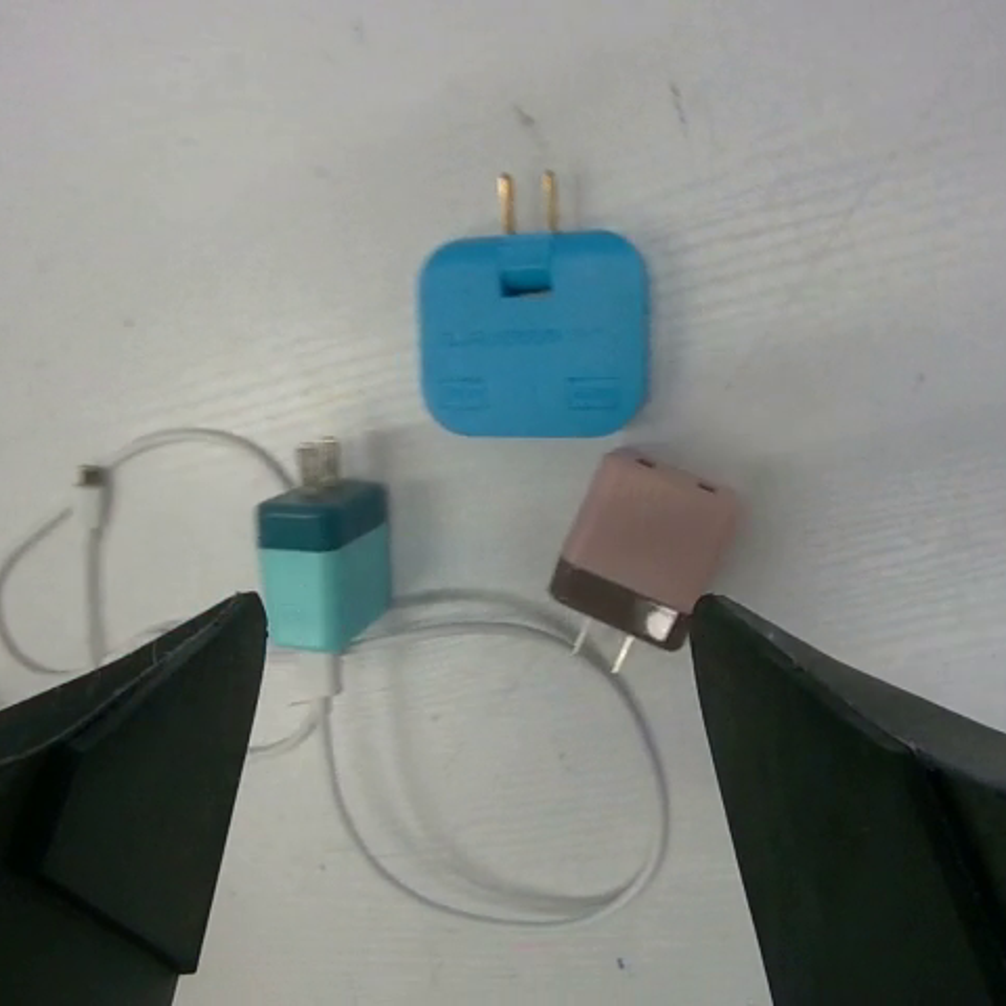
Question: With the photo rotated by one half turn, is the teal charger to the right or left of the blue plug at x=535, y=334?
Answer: right

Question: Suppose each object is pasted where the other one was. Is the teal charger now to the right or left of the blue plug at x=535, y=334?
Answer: right

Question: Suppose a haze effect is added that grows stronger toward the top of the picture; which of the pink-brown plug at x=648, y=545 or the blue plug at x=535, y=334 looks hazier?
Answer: the blue plug

